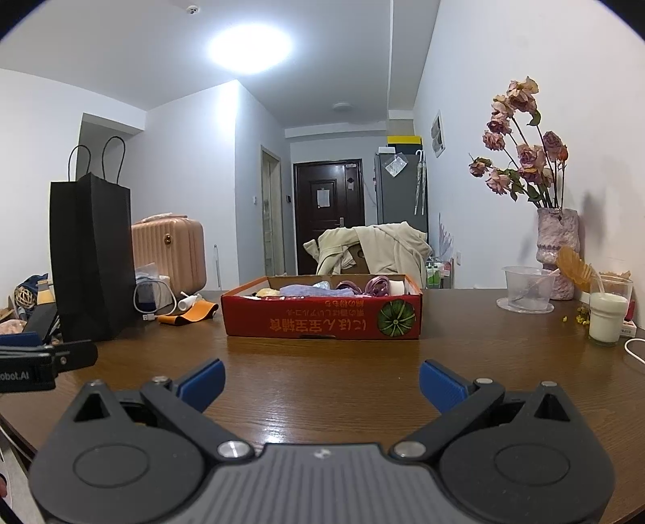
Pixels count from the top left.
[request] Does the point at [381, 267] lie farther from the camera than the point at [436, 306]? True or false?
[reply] True
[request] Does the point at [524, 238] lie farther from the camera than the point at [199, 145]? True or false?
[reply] False
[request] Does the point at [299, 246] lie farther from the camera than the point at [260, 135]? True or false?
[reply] True
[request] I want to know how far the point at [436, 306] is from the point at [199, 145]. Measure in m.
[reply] 3.20m
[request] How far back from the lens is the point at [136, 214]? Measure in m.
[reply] 3.11m
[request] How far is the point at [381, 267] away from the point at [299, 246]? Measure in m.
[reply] 3.93m
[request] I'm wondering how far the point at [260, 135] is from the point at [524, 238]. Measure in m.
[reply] 3.52m
